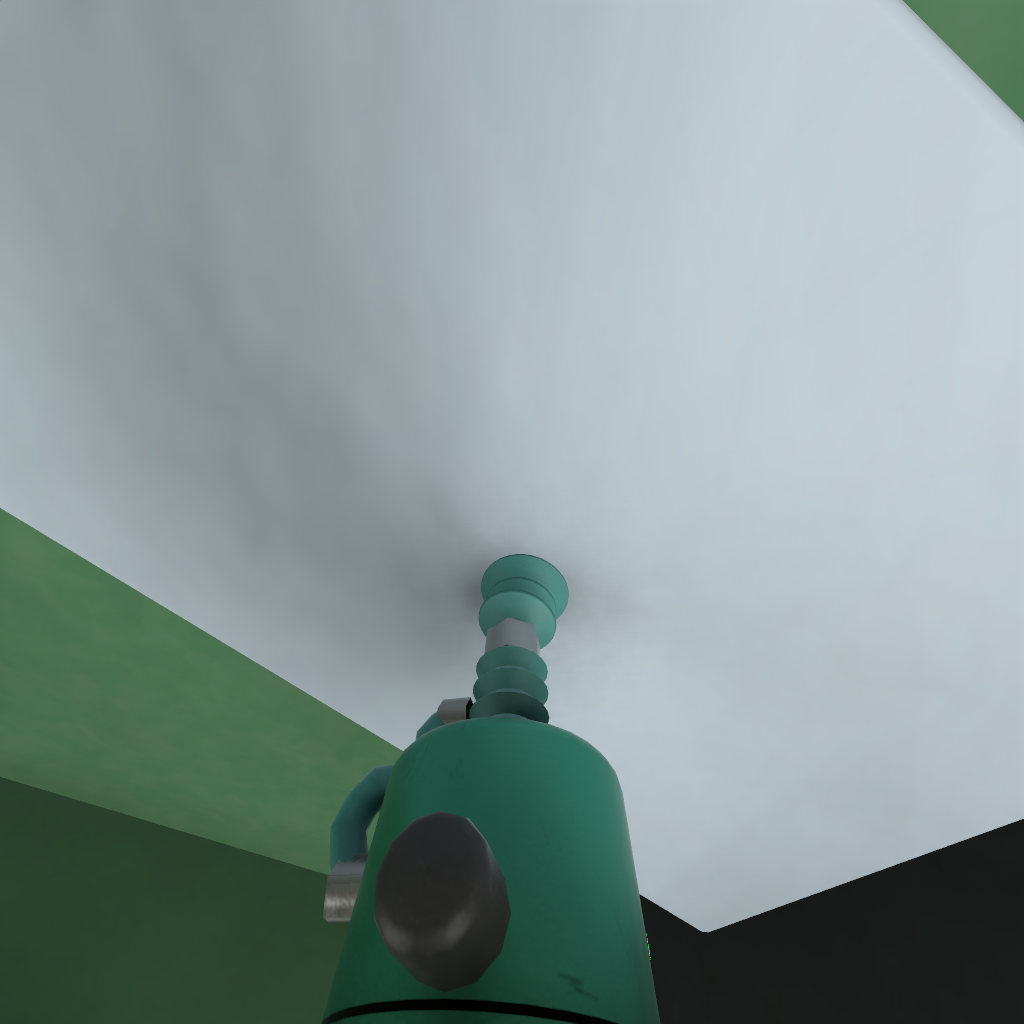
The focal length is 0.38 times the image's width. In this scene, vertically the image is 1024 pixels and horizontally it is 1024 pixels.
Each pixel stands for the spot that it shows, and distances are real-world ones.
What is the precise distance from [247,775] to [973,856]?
0.79 m

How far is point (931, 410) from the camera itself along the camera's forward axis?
0.09 metres

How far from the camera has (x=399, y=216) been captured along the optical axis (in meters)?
0.09

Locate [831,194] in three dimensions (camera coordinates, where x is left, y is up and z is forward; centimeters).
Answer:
(-5.5, 5.5, 7.5)

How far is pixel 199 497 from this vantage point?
0.13 m

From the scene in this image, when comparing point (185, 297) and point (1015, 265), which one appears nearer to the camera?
point (1015, 265)

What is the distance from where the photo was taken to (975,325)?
0.261ft

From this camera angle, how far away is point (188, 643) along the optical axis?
498 millimetres

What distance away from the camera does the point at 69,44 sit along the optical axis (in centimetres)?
8.5

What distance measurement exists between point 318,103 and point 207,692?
65.2cm

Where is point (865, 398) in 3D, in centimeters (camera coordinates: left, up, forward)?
(-7.1, 2.3, 8.8)

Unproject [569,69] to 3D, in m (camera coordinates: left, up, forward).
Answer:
(-0.010, 0.076, 0.074)

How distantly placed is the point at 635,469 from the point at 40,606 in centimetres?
67.5

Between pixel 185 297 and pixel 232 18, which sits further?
pixel 185 297

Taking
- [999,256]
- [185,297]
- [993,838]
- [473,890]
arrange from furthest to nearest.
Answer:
[993,838] → [185,297] → [999,256] → [473,890]

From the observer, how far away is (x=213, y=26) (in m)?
0.08

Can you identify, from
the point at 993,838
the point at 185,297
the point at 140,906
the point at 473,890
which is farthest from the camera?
the point at 140,906

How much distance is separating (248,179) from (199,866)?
55.63 inches

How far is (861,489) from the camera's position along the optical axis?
0.10 meters

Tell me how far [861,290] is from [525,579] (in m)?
0.09

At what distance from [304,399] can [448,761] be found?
3.55 inches

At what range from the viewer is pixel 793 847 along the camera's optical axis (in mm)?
148

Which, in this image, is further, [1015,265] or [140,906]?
[140,906]
